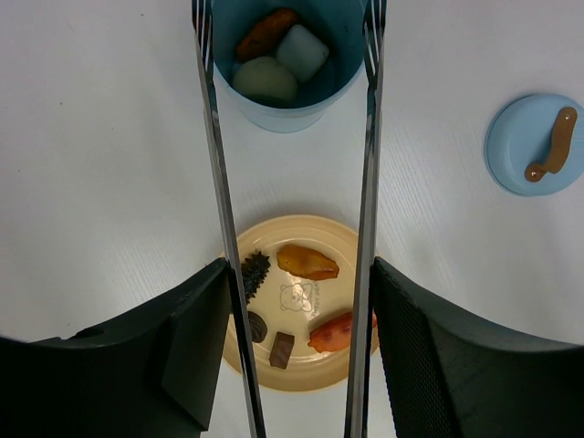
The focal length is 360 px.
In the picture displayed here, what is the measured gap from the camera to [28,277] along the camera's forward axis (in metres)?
0.38

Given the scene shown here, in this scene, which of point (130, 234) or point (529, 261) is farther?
point (529, 261)

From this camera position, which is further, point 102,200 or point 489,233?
point 489,233

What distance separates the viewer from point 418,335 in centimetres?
8.7

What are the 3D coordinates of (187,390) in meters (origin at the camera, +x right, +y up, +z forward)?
(-0.028, -0.044, 0.092)

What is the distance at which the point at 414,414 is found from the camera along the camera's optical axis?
0.295 feet

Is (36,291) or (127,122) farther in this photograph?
(36,291)

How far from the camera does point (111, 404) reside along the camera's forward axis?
0.198 ft

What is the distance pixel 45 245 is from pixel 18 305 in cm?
7.5

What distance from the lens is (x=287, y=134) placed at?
14.58 inches

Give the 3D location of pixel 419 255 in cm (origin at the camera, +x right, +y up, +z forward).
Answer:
(13.7, -4.0, 39.9)

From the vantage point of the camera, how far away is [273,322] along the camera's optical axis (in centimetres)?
39.9

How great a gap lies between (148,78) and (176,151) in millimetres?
77

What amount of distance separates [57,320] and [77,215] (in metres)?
0.12

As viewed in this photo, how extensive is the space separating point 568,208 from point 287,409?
0.40m

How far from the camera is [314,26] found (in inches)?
12.22

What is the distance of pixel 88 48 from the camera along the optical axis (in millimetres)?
347
